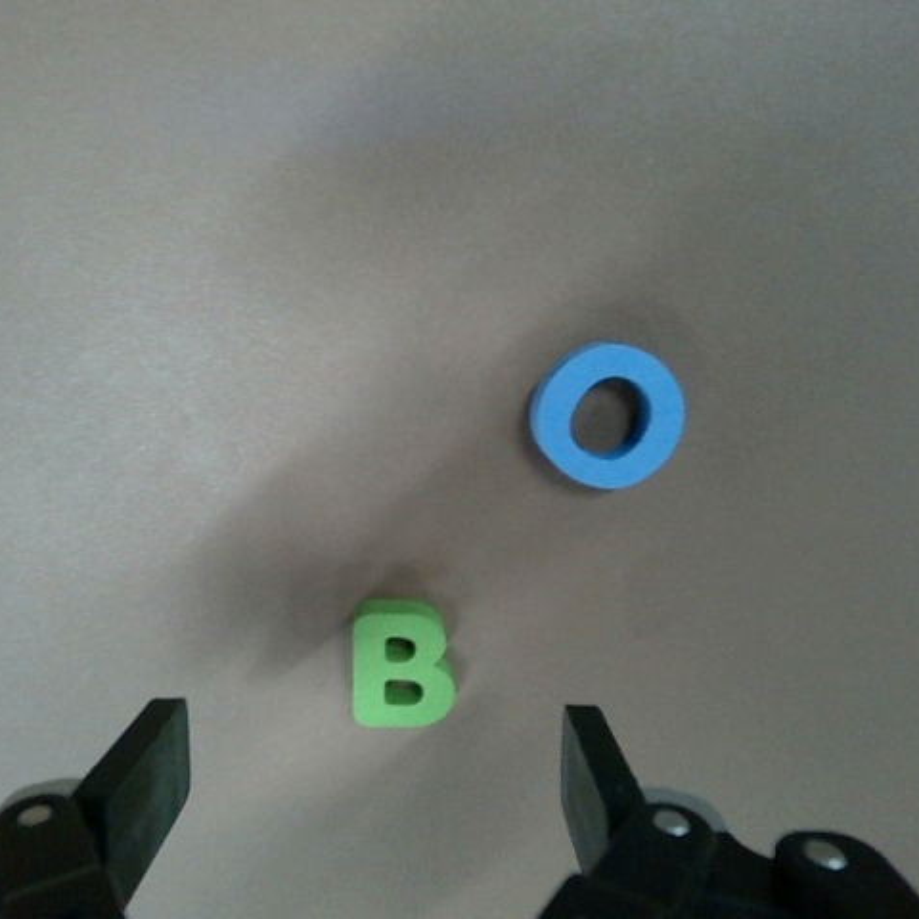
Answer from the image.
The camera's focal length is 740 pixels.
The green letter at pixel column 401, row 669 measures 2.3 cm across.
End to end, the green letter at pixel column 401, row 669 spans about 3.3 cm.
